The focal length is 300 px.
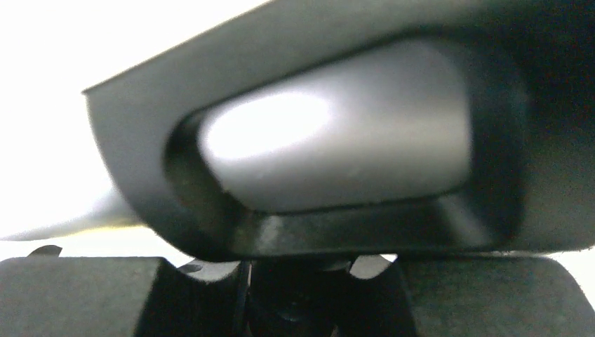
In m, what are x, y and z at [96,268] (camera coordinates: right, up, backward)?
(-0.023, -0.011, -0.034)

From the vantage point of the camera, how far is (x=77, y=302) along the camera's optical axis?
0.031 meters

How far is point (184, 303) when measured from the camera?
1.73 inches

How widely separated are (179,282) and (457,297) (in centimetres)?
3.5

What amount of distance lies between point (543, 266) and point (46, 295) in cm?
5.5

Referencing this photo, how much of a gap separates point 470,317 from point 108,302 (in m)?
0.037

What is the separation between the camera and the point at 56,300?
3.1cm

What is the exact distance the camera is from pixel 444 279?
33mm

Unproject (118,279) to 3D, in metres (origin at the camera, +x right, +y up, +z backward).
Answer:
(-0.020, -0.012, -0.033)

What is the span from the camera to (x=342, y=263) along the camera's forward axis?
0.077 meters

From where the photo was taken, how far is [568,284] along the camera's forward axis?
0.106ft

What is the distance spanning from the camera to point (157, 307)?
0.118ft

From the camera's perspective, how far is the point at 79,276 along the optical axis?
1.29 inches

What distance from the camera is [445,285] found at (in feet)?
0.105

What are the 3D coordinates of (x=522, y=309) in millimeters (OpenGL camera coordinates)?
(23, -14, -30)
